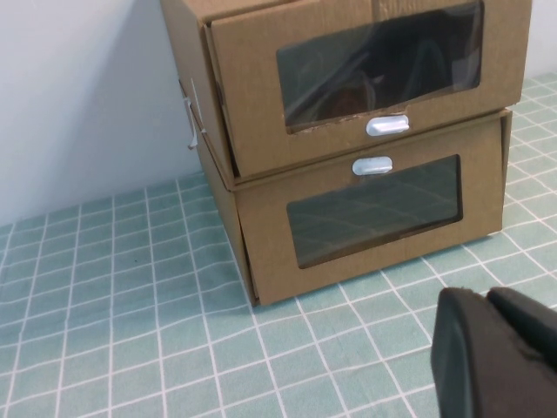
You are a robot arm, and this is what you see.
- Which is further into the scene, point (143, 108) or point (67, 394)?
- Point (143, 108).
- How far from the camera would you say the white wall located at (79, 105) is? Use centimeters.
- Approximately 69.3 cm.
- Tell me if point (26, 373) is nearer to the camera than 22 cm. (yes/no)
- No.
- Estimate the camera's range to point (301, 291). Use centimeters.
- Approximately 52.2 cm.
